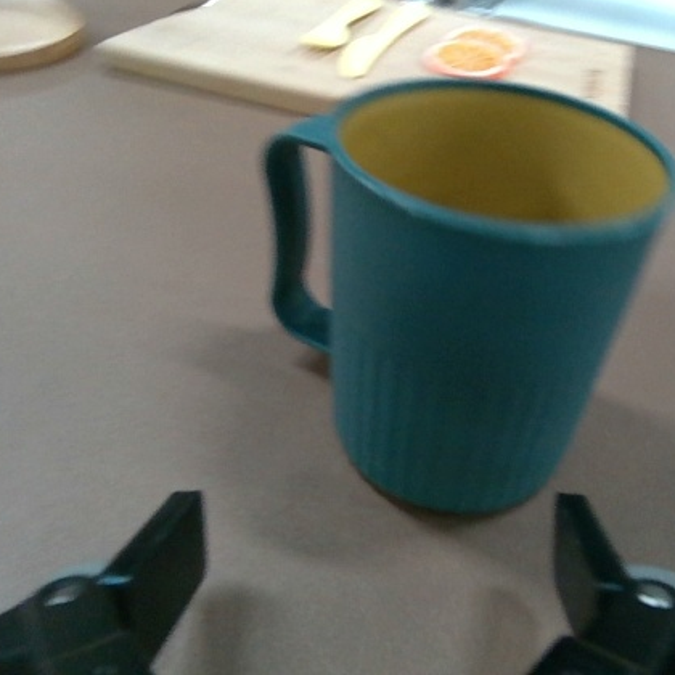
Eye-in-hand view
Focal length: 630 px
> Is it a move to the right to line the TCP up with the cup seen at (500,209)?
yes
> How much further along its pointing direction must the tool tip go to reach the level of the bamboo cutting board seen at (232,47)? Roughly is fine.
around 26 centimeters
> From the wrist camera view, is the bamboo cutting board seen at (232,47) on the gripper's left side?
yes
> In the camera on the hand, the bamboo cutting board seen at (232,47) is how much up or down from the gripper center line? Roughly is fine.
20 centimeters up
